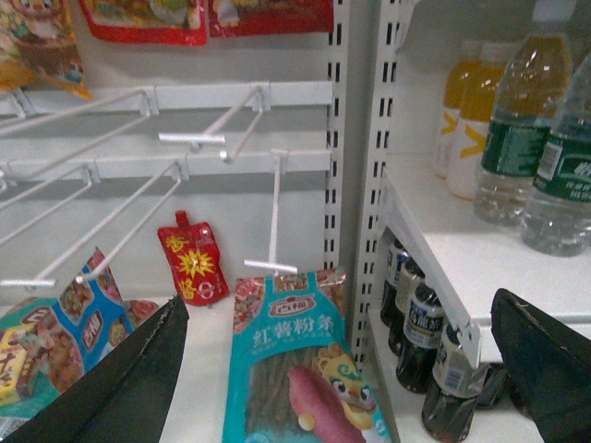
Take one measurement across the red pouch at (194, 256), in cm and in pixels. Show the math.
Real span ≈ 8.9 cm
Endpoints: (170, 265), (218, 249)
Span in pixels = √((218 − 170)² + (265 − 249)²) = 51 px
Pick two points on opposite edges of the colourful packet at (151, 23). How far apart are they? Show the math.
Real span ≈ 14.1 cm
Endpoints: (88, 23), (205, 23)
Span in pixels = 205 − 88 = 117 px
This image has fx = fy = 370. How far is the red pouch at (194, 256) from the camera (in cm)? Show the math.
Distance = focal length × real span / span in pixels = 370 × 8.9 / 51 = 64.6 cm
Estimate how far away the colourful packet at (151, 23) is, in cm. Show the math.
Distance = focal length × real span / span in pixels = 370 × 14.1 / 117 = 44.6 cm
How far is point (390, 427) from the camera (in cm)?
54.5
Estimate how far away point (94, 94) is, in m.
0.488
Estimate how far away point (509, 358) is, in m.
0.094
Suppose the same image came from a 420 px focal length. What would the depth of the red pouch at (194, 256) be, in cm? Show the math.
Distance = focal length × real span / span in pixels = 420 × 8.9 / 51 = 73.3 cm
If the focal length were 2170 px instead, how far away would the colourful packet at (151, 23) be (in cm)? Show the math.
Distance = focal length × real span / span in pixels = 2170 × 14.1 / 117 = 261.5 cm
